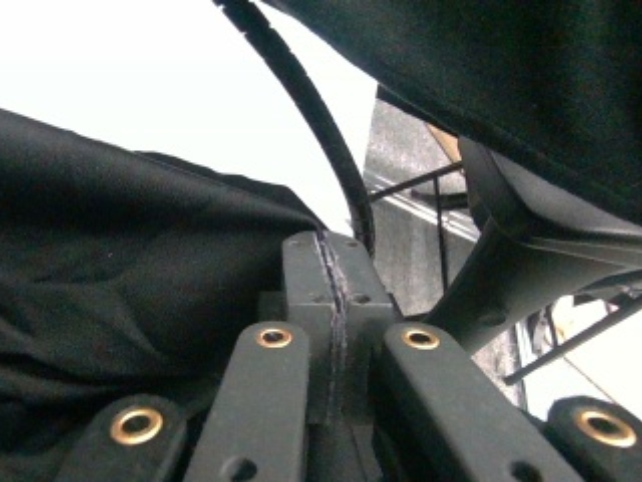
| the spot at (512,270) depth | 35.7cm |
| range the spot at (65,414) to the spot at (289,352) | 10.7cm |
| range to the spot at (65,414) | 13.2cm |
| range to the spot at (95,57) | 21.0cm |
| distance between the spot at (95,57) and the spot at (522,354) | 124.9cm |
